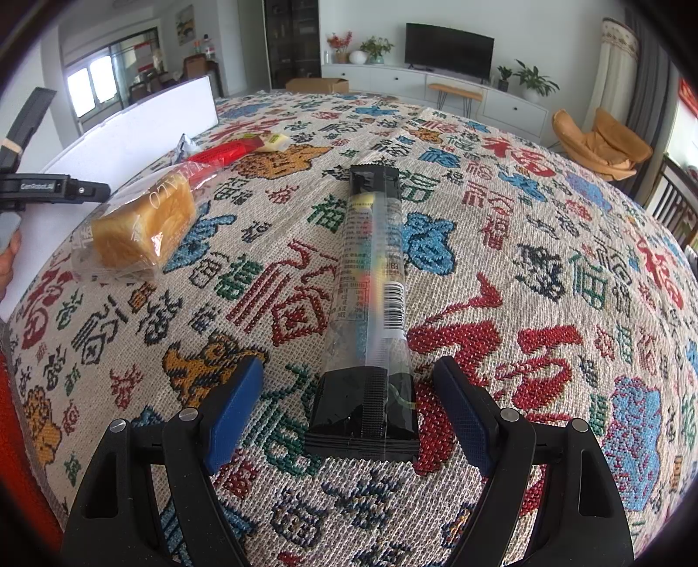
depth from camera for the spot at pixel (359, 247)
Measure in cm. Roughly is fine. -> 15 centimetres.
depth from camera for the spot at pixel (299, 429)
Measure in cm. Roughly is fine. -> 10 centimetres.
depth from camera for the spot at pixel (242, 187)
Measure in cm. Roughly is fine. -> 22 centimetres.
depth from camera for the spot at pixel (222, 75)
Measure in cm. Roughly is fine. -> 284 centimetres.
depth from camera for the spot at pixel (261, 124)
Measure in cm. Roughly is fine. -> 34 centimetres.
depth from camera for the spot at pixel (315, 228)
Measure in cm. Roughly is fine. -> 18 centimetres.
